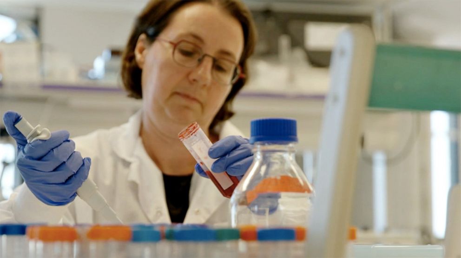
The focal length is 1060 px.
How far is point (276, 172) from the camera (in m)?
1.206
